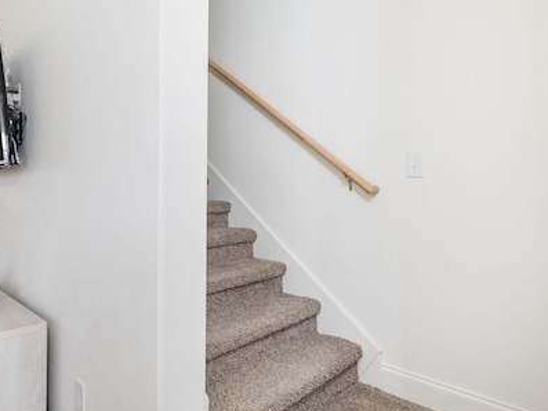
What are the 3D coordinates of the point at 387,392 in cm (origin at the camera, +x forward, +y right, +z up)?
(183, 55, -90)

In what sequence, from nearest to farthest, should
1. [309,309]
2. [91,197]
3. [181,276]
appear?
1. [181,276]
2. [91,197]
3. [309,309]

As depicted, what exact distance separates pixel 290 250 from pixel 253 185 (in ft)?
1.59

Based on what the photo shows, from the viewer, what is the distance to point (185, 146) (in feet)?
3.65

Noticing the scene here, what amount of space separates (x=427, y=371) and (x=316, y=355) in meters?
0.51

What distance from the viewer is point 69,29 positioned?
1.44 metres

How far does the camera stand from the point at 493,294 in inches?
60.0

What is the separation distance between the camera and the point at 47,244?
1617mm

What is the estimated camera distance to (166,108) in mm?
1059

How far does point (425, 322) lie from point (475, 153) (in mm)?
789

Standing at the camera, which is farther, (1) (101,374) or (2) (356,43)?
(2) (356,43)

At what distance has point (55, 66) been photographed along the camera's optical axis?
1.53 meters

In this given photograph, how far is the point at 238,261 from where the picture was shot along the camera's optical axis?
2215mm

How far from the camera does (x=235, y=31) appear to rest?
2.45m

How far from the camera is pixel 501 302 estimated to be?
1.50 meters

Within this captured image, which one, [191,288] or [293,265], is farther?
[293,265]

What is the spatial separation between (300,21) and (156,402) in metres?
1.96

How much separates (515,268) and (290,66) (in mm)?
1541

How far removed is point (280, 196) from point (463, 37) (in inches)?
48.1

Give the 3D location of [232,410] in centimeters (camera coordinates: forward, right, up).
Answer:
(135, -14, -71)

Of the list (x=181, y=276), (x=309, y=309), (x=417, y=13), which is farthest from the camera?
(x=309, y=309)

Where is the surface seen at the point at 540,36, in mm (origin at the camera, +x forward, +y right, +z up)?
(1364, 1012, 642)

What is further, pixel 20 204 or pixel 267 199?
pixel 267 199
